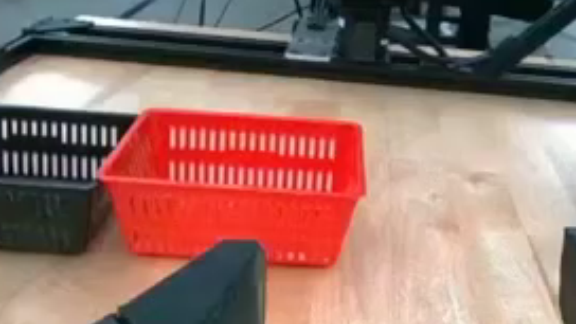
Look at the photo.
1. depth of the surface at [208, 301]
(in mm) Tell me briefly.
Measured from the camera, the surface at [208, 301] is 79 millimeters away.
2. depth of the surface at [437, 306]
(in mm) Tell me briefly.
Measured from the camera, the surface at [437, 306] is 392 millimeters away.
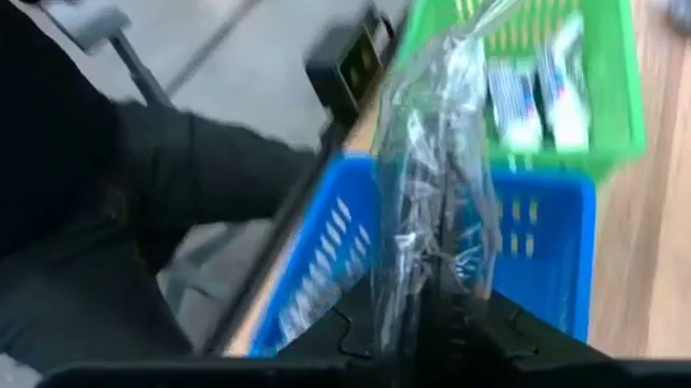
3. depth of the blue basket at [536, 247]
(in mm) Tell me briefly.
Measured from the camera, the blue basket at [536, 247] is 180 millimeters away.
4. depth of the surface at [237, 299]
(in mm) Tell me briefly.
Measured from the camera, the surface at [237, 299] is 234 millimeters away.
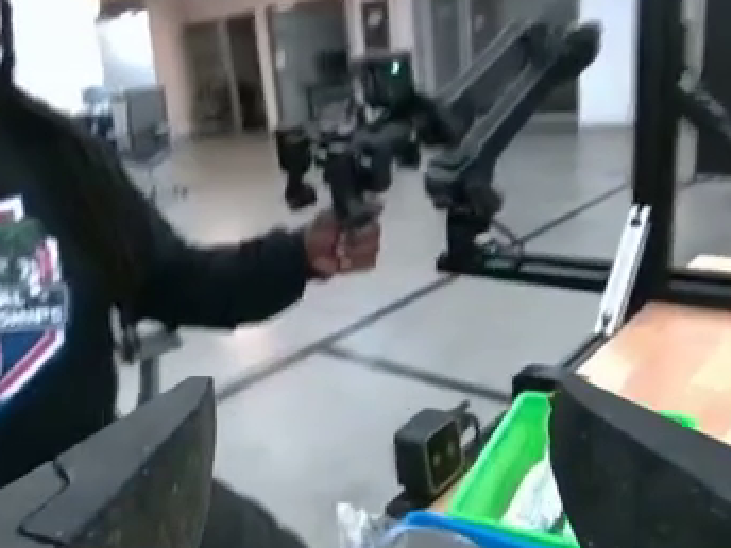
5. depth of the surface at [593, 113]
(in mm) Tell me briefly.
Measured from the camera, the surface at [593, 113] is 5247 millimeters away.
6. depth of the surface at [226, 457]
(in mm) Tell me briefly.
Measured from the camera, the surface at [226, 457] is 2052 millimeters away.
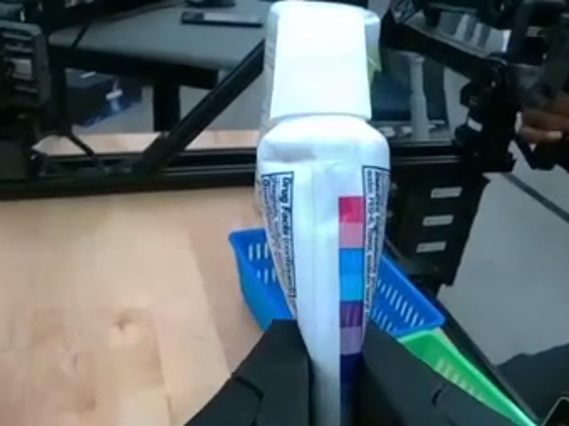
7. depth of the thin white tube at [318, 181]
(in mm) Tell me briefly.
Measured from the camera, the thin white tube at [318, 181] is 88 millimeters away.
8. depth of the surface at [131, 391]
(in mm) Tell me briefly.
Measured from the camera, the surface at [131, 391] is 371 millimeters away.
